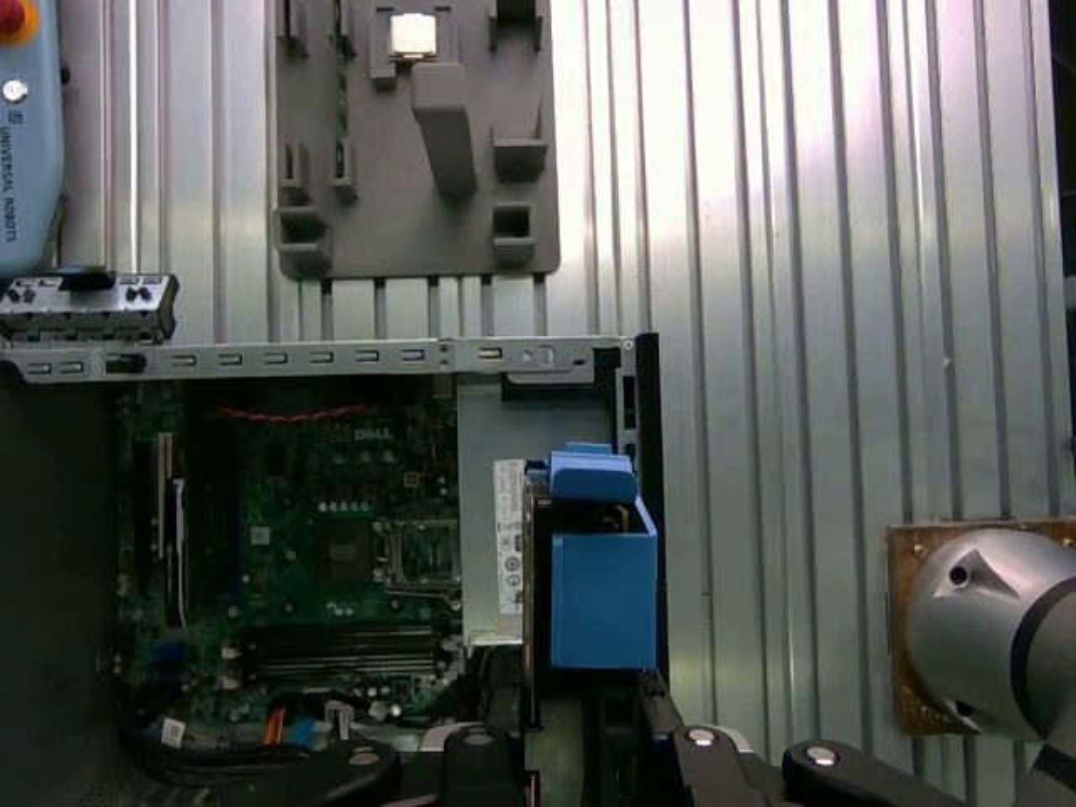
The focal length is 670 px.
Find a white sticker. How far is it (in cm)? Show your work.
Position in the image: (506, 469)
Edge pixels: (509, 461), (509, 614)
Apparent span = 614 - 461 = 153 px
True span ≈ 7.7 cm
Depth = focal length · true span / apparent span = 670 · 7.7 / 153 = 33.7 cm
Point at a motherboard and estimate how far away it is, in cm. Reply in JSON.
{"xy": [290, 508], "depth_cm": 46.9}
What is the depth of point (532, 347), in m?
0.326
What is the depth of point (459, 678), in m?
0.467
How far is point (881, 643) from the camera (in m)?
0.502
